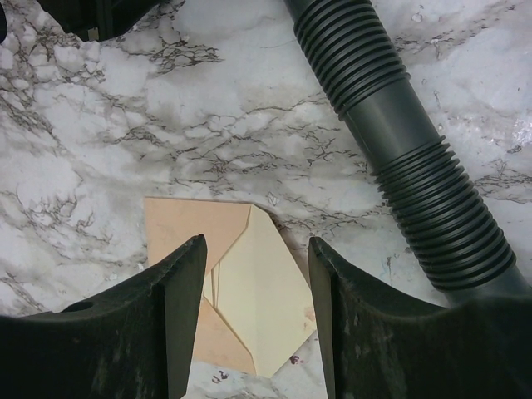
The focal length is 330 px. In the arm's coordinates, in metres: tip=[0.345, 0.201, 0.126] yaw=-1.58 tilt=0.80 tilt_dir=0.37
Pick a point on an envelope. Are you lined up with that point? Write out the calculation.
Envelope: pixel (255, 319)
Where the gripper would land if it went straight down: (314, 207)
Gap right in the picture ~ -0.054 m
Gap up in the picture ~ -0.104 m
Picture right, in the arm's axes = (cos(yaw), sin(yaw)) = (cos(-1.58), sin(-1.58)) = (-0.009, -1.000)
Picture up, in the arm's axes = (-sin(yaw), cos(yaw)) = (1.000, -0.009)
Move = gap right * picture right + gap up * picture up = -0.054 * (-0.009, -1.000) + (-0.104) * (1.000, -0.009) = (-0.104, 0.055) m
Target = tip + move = (0.345, 0.201) + (-0.104, 0.055) = (0.241, 0.256) m
Length of the move = sqrt((-0.104)**2 + 0.055**2) = 0.118 m
Lined up (within 0.02 m)? 0.118 >= 0.02, so no
